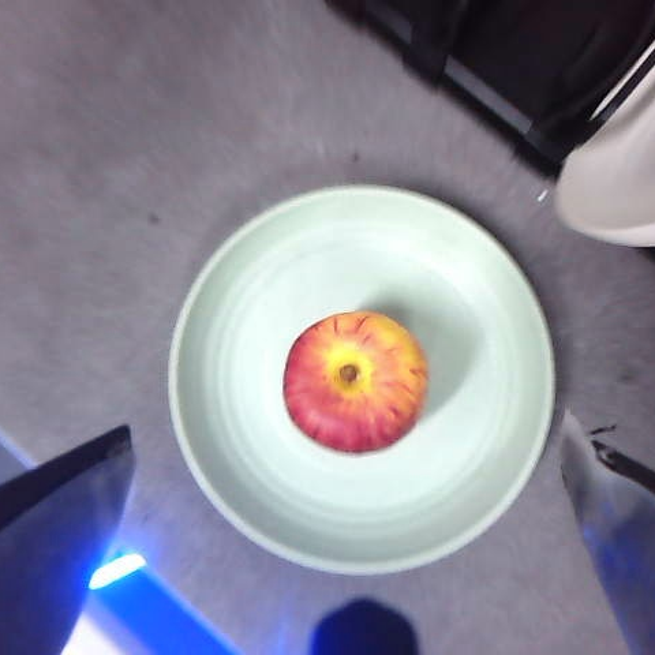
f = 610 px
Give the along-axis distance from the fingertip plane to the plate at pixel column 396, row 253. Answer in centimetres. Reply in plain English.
In the pointing direction, the distance still to close between the jaws and the plate at pixel column 396, row 253 is 21.4 centimetres.

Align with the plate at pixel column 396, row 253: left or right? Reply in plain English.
With respect to the fingers, the plate at pixel column 396, row 253 is located on the right.

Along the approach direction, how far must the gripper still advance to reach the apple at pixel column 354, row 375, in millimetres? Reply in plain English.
Along where the gripper points, the separation between its tips and the apple at pixel column 354, row 375 is 132 millimetres.

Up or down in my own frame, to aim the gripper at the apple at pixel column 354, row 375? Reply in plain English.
In the gripper frame, pointing straight at the apple at pixel column 354, row 375 requires the gripper to move down.

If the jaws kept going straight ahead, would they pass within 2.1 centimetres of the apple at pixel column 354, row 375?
No

